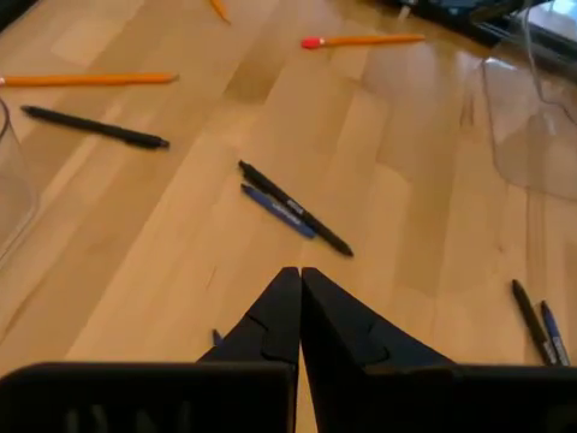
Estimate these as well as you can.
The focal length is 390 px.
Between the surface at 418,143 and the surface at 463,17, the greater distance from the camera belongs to the surface at 463,17.
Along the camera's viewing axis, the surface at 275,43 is 0.50 m out.
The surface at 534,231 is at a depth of 0.46 m.
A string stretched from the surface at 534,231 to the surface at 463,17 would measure 0.34 m.
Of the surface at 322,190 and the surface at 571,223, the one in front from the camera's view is the surface at 322,190.
